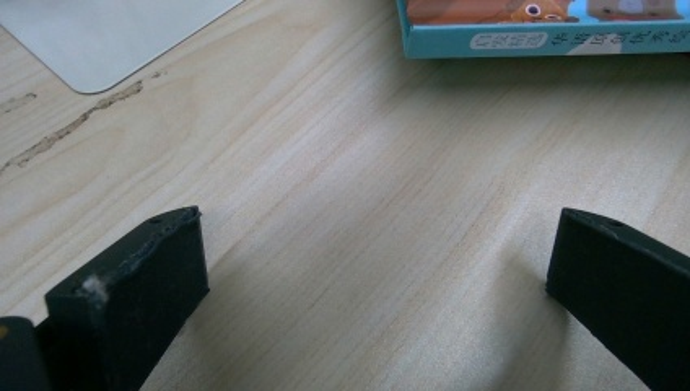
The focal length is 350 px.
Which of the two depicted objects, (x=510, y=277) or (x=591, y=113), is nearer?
(x=510, y=277)

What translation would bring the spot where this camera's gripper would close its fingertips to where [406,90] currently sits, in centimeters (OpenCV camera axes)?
(1.2, -4.6, 1.4)

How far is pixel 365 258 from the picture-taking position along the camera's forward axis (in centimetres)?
9.9

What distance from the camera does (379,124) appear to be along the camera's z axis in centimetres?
12.1

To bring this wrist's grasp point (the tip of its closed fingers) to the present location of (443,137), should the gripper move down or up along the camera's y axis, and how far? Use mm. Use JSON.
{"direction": "up", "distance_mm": 27}

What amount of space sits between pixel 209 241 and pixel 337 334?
0.04m

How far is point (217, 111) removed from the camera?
4.84 inches

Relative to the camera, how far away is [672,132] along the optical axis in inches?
4.70

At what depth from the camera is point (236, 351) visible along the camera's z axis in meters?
0.09

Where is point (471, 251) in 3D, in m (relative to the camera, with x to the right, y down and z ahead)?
(0.036, 0.016, 0.100)

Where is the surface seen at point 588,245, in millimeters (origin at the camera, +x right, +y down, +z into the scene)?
(51, 10, 74)

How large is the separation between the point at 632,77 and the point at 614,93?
0.01 m

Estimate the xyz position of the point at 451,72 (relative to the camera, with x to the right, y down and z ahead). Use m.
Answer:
(0.040, -0.046, 0.132)

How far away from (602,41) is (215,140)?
12.2cm

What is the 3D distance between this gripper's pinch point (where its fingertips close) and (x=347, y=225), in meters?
0.01

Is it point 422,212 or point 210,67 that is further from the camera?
point 210,67

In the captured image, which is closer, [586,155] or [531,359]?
[531,359]

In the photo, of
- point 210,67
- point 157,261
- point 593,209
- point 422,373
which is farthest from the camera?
point 210,67

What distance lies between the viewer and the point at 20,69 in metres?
0.13

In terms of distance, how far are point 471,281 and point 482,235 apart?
0.047 ft

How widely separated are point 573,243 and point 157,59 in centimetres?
14.9

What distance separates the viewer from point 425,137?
0.12 metres

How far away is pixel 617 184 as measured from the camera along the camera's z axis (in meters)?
0.11

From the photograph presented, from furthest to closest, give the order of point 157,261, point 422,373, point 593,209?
point 593,209
point 422,373
point 157,261

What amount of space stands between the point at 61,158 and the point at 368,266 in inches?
4.13

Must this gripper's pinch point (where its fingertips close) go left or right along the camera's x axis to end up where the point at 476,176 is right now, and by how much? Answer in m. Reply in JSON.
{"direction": "right", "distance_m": 0.032}

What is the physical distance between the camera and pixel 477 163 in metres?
0.11
